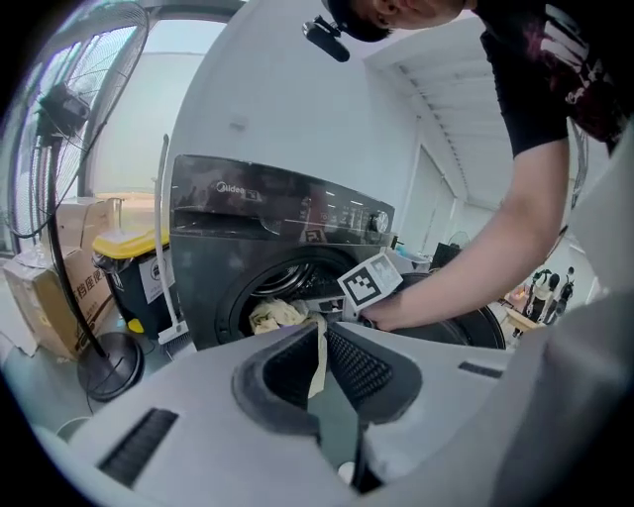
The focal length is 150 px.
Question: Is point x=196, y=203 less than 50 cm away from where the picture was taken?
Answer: Yes

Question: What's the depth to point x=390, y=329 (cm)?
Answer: 24.6 cm

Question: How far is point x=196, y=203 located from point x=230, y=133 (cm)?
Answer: 83.7 cm

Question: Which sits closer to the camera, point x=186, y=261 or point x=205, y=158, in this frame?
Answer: Point x=205, y=158

